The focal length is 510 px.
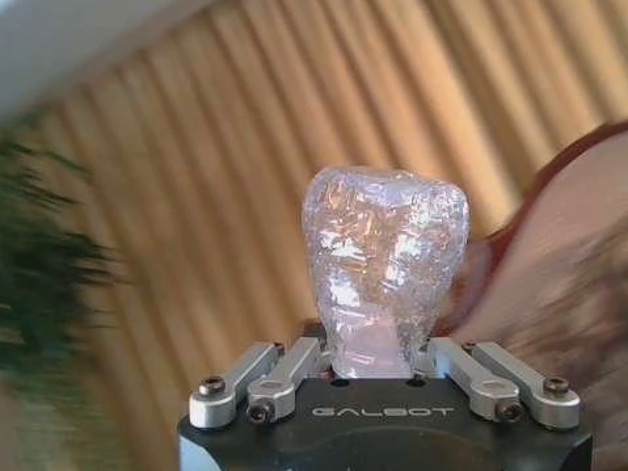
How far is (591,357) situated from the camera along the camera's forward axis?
1067 millimetres

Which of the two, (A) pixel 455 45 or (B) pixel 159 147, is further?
(B) pixel 159 147

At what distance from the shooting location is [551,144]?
1681 mm

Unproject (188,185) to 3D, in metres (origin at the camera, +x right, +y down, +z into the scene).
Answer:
(-0.504, -0.203, 2.088)

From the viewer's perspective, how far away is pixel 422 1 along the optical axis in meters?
1.723

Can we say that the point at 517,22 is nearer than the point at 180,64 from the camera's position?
Yes

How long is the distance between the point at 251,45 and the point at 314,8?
0.925 feet

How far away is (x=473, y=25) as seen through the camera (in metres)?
1.701

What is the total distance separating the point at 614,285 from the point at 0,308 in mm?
1645

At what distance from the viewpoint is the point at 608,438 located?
1007 millimetres

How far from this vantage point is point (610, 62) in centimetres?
158.7

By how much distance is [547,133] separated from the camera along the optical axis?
168.3 centimetres

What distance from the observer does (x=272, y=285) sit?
6.620 ft

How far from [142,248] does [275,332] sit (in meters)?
0.665

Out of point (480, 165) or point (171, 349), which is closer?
point (480, 165)

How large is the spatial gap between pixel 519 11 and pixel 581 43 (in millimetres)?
230

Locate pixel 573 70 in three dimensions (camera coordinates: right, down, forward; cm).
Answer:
(86.1, -54.8, 163.0)

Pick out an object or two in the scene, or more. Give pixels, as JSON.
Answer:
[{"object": "clear bottle", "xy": [383, 272]}]
